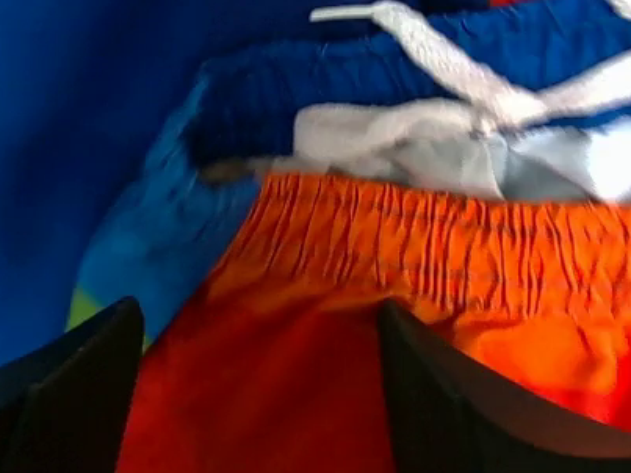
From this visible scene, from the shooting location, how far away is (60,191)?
14.8 cm

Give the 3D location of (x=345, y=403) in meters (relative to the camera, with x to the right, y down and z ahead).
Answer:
(0.006, 0.038, 0.140)

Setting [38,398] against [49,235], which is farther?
[49,235]

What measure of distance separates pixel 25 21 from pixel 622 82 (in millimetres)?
122

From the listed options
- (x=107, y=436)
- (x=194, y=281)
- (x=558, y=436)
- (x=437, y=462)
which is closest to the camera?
(x=558, y=436)

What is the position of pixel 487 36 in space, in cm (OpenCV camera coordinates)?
(3.5, -4.1, 12.8)

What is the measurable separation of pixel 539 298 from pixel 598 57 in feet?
0.165

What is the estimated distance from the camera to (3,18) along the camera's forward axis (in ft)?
0.403

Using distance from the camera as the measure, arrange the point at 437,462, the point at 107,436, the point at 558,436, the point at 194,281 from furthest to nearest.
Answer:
the point at 194,281 → the point at 107,436 → the point at 437,462 → the point at 558,436

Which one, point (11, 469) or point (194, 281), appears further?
point (194, 281)

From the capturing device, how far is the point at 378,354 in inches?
5.43

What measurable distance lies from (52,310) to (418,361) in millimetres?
103

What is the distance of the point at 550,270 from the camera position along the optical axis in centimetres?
12.9

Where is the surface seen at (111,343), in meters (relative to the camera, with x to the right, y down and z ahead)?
(-0.042, 0.022, 0.123)

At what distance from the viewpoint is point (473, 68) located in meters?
0.127

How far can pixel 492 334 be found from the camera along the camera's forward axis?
0.421 ft

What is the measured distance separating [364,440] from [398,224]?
4.9 cm

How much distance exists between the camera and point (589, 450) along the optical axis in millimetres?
62

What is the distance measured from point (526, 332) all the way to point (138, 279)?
0.088 metres

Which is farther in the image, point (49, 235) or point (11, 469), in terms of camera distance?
point (49, 235)

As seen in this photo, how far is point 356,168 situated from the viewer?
0.139 metres

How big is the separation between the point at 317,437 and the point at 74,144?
89 mm

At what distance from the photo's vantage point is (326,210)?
13.6 cm
